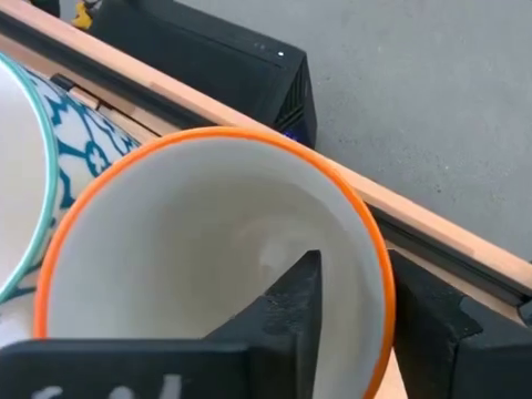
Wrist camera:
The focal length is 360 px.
Prompt: what's the in-plane offset to the cup at column 47, row 143 from the tool tip's line
Response: 79 mm left / 38 mm up

Prompt: Across and up/down, how far is the mug at column 196, row 221 from where the TCP is pointing?
Response: 54 mm left / 5 mm up

Prompt: please estimate depth for the cup at column 47, row 143
Response: 89 mm

Prompt: Along the approach direction, how far is the mug at column 196, row 221 past the fingertips?
Response: 20 mm

